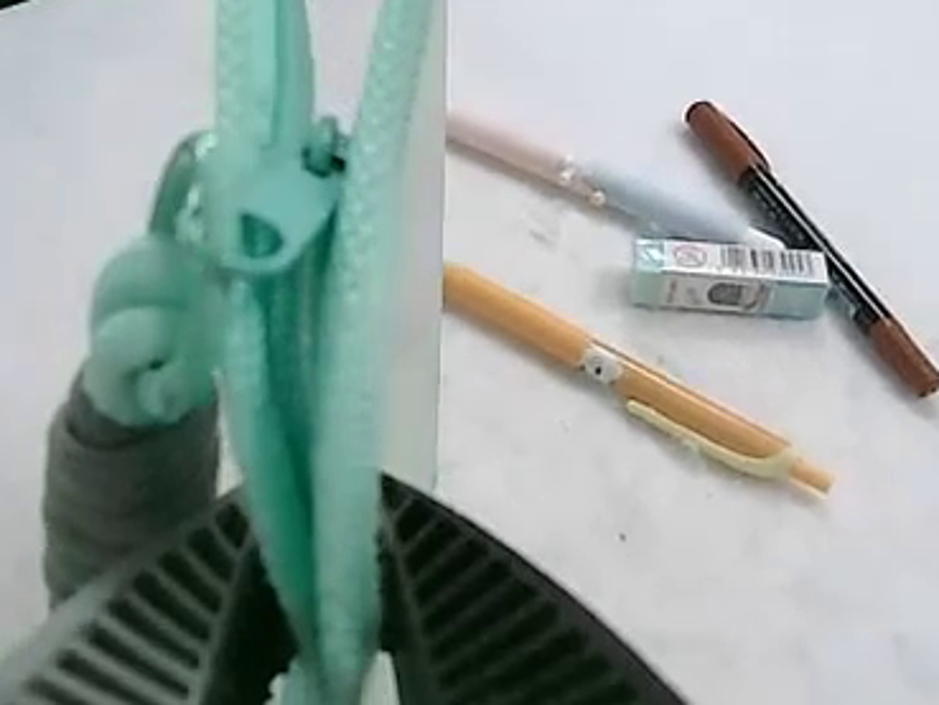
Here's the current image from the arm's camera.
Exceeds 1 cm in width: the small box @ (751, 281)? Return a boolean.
true
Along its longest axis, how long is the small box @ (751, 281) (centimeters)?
approx. 6.0 cm
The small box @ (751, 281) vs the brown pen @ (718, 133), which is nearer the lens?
the small box
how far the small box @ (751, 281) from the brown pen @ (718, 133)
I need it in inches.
approx. 3.2 in
